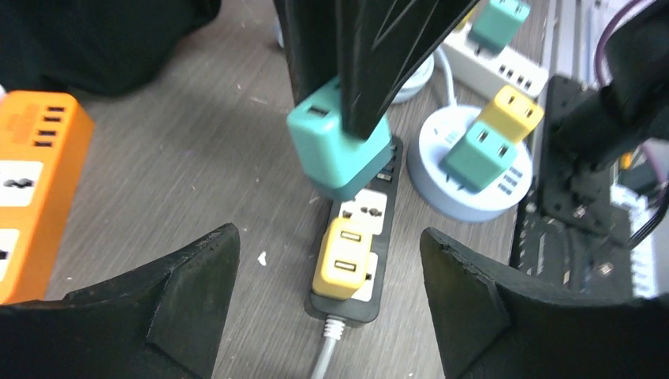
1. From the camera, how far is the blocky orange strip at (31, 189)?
0.224 meters
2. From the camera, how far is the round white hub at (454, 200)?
0.282 meters
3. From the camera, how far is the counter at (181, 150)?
0.289 meters
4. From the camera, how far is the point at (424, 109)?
0.356 meters
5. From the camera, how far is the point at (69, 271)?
0.235 meters
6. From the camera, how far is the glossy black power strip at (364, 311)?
0.226 meters
